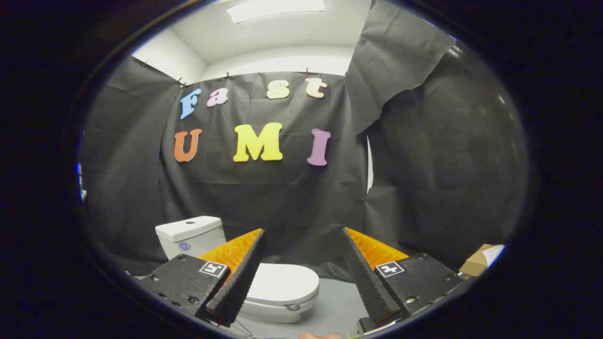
Input: When you look at this photo, can you tell me which of the two, the tank at 191,235 or pixel 263,106, is positioned farther away from the camera that took it?
Output: pixel 263,106
Input: Give the 3D distance separating pixel 310,189 and the tank at 191,235. (in millimeters) Digits only.
Output: 932
Input: Of the two, pixel 358,186 and pixel 412,203, which is closest to the camera?
Output: pixel 412,203
Input: Pixel 282,250 to pixel 263,106, how far in millimeters? Digits only.
Output: 1458
Input: i need the depth for pixel 310,189
(in millimeters) Digits only.
Output: 1201
Input: Distance of pixel 343,80 from camera < 700 mm? Write 1 for yes and 0 for no.
Output: 0
Input: Report the depth value at pixel 370,91. (in millimeters) Digits only.
Output: 819
Input: Along the viewing direction, how far away is pixel 282,250 in millimeters? Digits only.
Output: 1151
